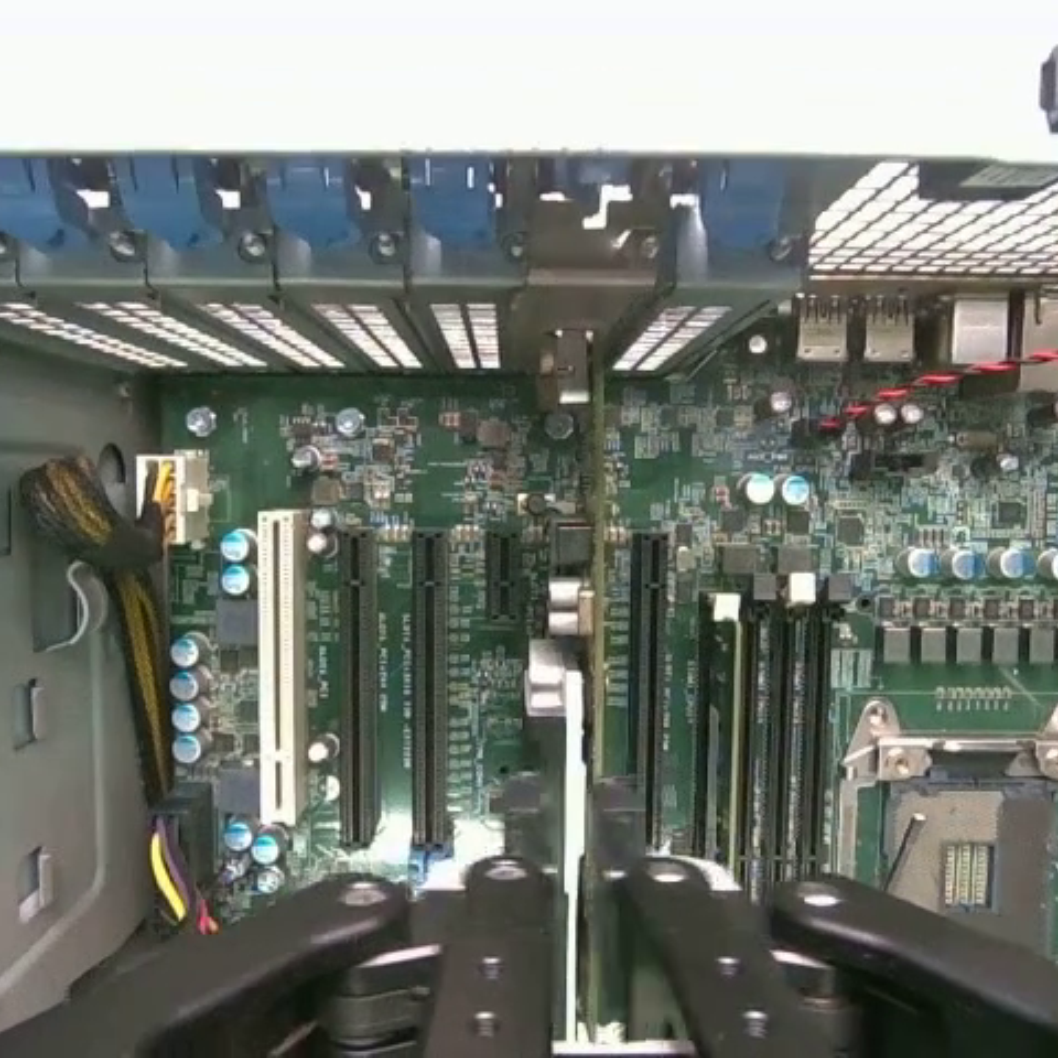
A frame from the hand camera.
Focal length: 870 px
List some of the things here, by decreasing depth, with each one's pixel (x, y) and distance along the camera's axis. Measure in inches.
1. black memory slot: [360, 801], 9.7 in
2. black memory slot: [428, 660], 9.6 in
3. black memory slot: [816, 627], 9.6 in
4. blue capacitor: [239, 834], 9.6 in
5. black expansion slot: [503, 583], 9.6 in
6. blue capacitor: [186, 717], 9.5 in
7. blue capacitor: [188, 651], 9.5 in
8. black memory slot: [649, 554], 9.4 in
9. blue capacitor: [236, 580], 9.4 in
10. blue capacitor: [239, 545], 9.4 in
11. white expansion slot: [281, 534], 9.1 in
12. black cable bundle: [67, 501], 7.0 in
13. blue plastic clip: [450, 197], 4.8 in
14. blue plastic clip: [741, 201], 4.8 in
15. blue plastic clip: [311, 199], 4.8 in
16. blue plastic clip: [173, 199], 4.8 in

